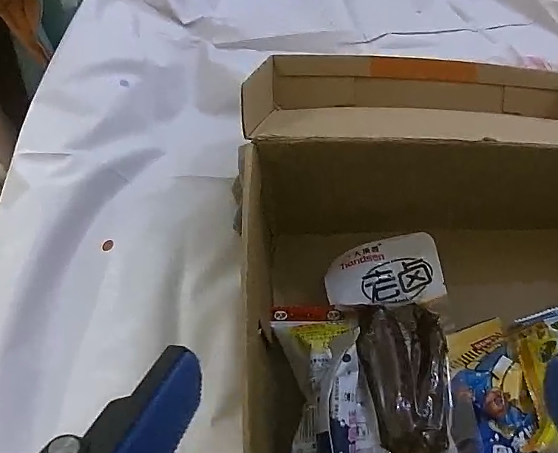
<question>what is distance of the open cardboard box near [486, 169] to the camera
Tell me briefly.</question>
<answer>Looks like 0.239 m.</answer>
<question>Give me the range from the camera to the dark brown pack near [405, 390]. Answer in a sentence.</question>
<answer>The depth is 0.220 m.</answer>
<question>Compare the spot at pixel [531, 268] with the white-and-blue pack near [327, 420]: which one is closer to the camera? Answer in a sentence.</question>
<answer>The white-and-blue pack near [327, 420] is closest.</answer>
